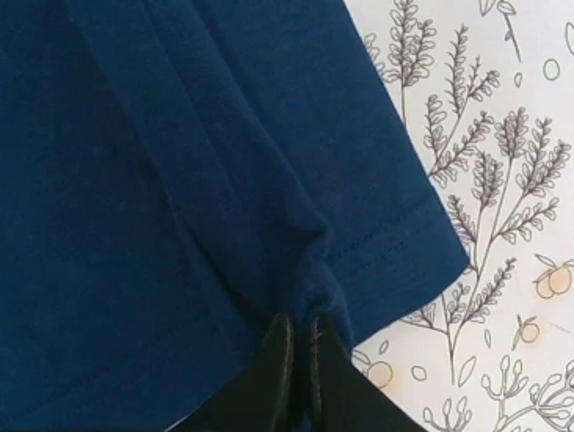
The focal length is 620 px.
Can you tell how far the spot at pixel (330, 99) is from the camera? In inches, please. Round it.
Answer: 6in
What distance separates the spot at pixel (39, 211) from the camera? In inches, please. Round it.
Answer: 6in
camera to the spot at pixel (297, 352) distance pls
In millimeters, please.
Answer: 121mm
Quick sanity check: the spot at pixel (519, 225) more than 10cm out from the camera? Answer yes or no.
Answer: yes
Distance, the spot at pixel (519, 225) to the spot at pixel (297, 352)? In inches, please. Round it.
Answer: 4in
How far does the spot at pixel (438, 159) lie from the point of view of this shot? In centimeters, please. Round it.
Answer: 19cm
